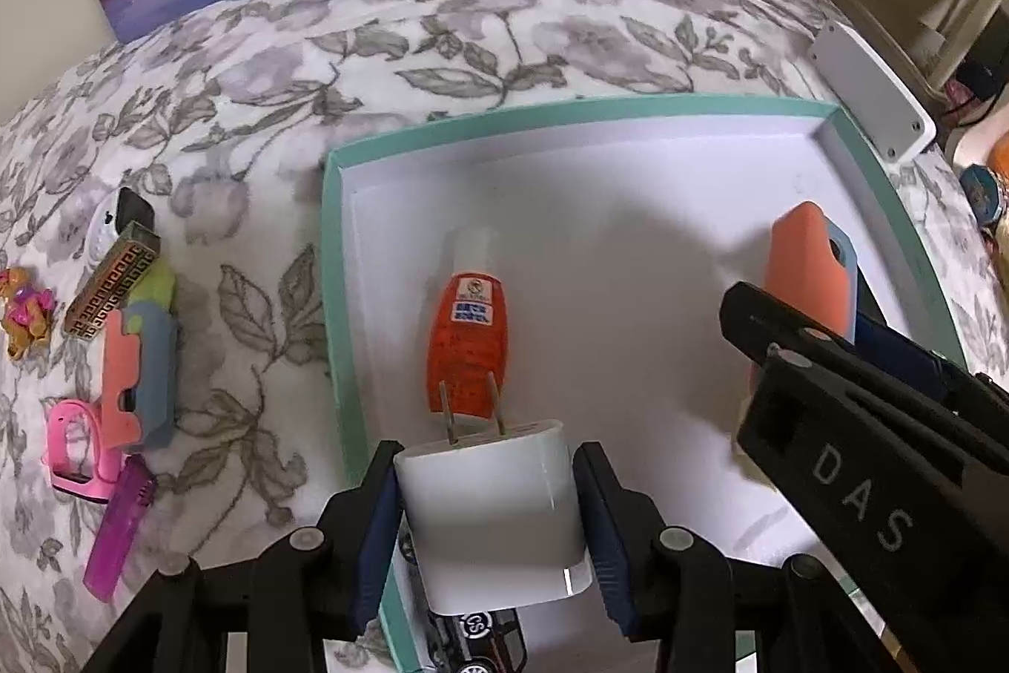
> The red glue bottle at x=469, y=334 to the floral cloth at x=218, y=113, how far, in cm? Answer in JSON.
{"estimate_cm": 22.9}
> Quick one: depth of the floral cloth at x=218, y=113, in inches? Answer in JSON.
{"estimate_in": 9.0}
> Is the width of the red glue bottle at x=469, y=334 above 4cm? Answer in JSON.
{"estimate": false}
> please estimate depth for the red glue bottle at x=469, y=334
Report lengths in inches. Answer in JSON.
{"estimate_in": 6.2}
